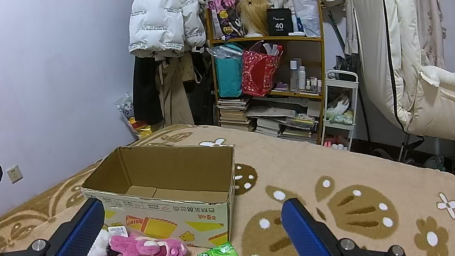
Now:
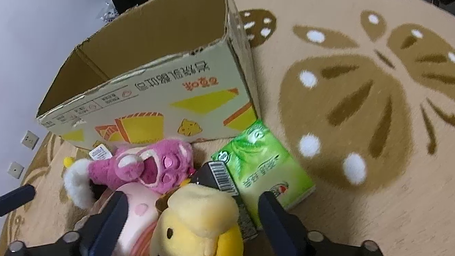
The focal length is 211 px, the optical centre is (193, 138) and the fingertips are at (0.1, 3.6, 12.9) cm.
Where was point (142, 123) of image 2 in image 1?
[161, 225]
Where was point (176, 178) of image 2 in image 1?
out of view
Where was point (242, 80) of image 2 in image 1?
[227, 220]
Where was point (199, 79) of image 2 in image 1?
[207, 215]
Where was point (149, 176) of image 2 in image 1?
out of view
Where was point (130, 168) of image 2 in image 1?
[153, 248]
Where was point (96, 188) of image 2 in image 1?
[110, 252]
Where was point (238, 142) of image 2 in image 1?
[215, 251]
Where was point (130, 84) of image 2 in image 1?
[171, 205]
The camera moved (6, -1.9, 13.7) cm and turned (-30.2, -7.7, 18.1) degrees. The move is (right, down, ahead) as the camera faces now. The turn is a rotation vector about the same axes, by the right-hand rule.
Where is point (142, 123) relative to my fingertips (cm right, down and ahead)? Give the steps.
Match in image 1: (161, 225)
Lens distortion: small
With the camera's turn undone = (161, 225) rotated by (30.2, 7.7, -18.1) degrees = (200, 111)
Shift in x = 200 - 142 = 58 px
Pixels from centre = 200 - 193 = 7 px
Depth = (focal length · move right - pixels from centre · move ahead) / shift = (211 · 6 - 7 · 13.7) / 58 = (1266 - 95.9) / 58 = 1170.1 / 58 = 20.2 cm
Right of the camera = (x - centre x) · depth / focal length = (142 - 193) · 20.2 / 211 = -4.9 cm
Down from the camera = (y - centre y) · depth / focal length = (123 - 138) · 20.2 / 211 = -1.4 cm
From the fingertips = (right, down, depth) - fingertips = (-4.9, -1.4, 20.2) - (0.1, 3.6, 12.9) = (-5.0, -5.0, 7.3) cm
Would closing now pinch that exact spot? no
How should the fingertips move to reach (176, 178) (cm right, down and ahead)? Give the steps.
Match in image 1: out of view, so can't triangulate
Estimated depth ≈ 18.1 cm
Right of the camera = (x - centre x) · depth / focal length = (176 - 193) · 18.1 / 211 = -1.5 cm
Down from the camera = (y - centre y) · depth / focal length = (178 - 138) · 18.1 / 211 = 3.4 cm
From the fingertips = (right, down, depth) - fingertips = (-1.5, 3.4, 18.1) - (0.1, 3.6, 12.9) = (-1.6, -0.2, 5.2) cm
Would closing now pinch that exact spot? no
